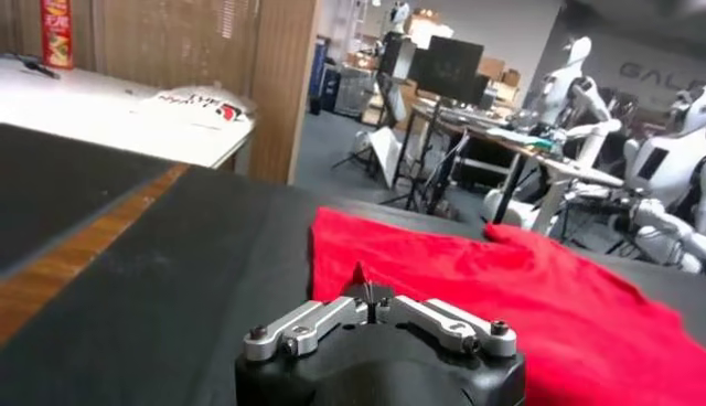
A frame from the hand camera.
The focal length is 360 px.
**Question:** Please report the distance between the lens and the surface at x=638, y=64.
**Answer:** I'd estimate 240.3 inches.

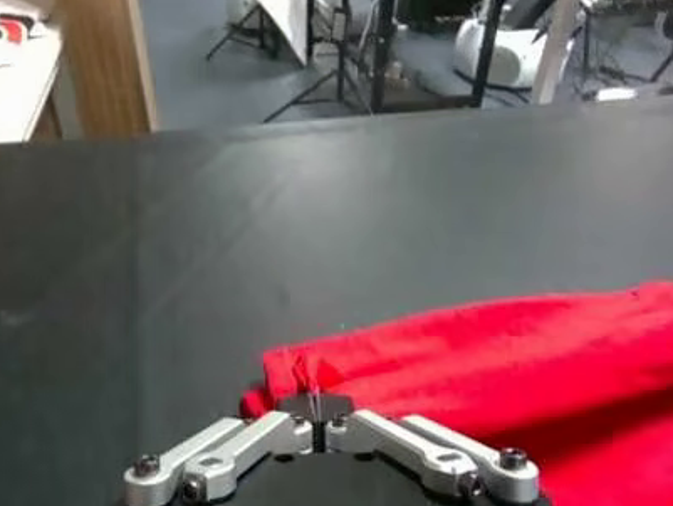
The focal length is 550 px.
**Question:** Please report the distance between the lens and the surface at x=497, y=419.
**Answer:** I'd estimate 10.6 inches.

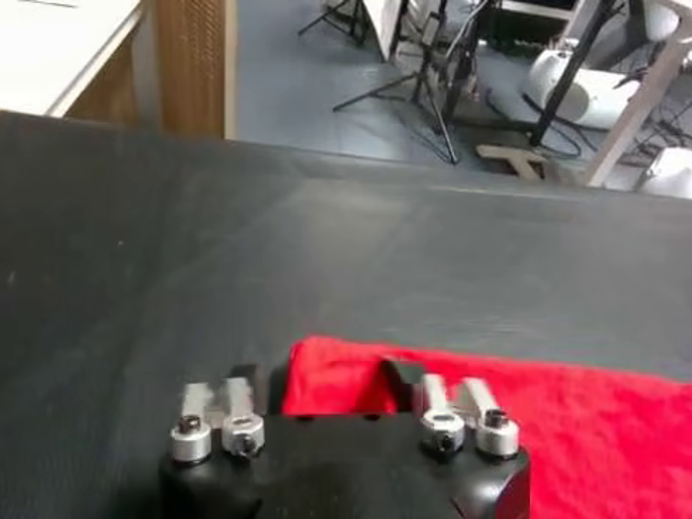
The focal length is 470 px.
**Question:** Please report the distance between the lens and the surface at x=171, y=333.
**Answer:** I'd estimate 8.8 inches.

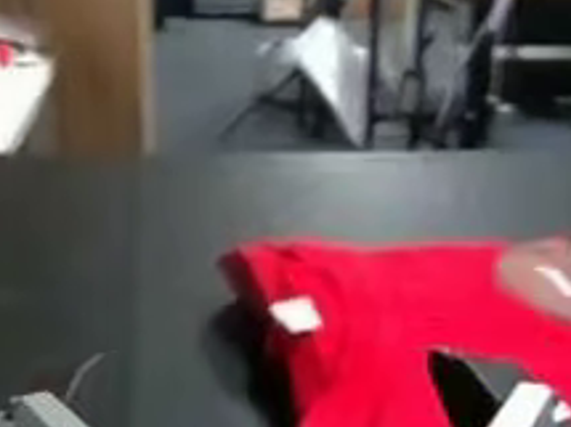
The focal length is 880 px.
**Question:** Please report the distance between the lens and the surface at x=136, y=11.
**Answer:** I'd estimate 44.0 inches.

